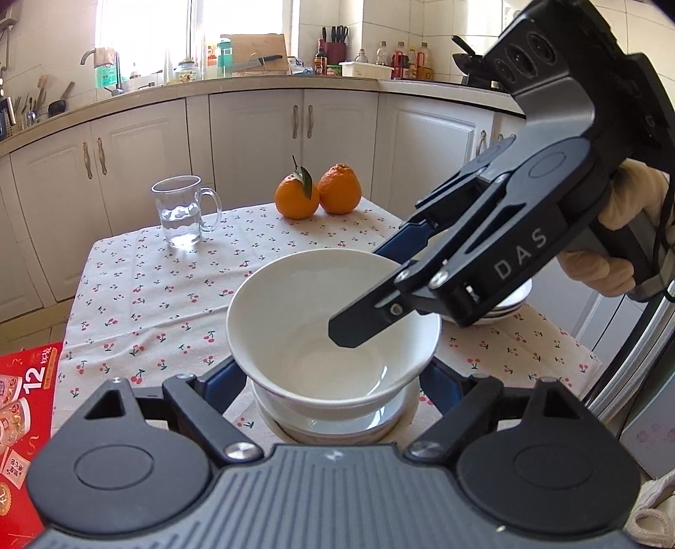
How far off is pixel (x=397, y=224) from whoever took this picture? 55.2cm
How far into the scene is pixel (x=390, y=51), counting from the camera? 132.2cm
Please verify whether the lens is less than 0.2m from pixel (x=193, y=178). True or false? False
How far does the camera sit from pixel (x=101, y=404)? 6.8cm
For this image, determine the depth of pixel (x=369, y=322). 13.1cm
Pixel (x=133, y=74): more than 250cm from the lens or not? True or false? False
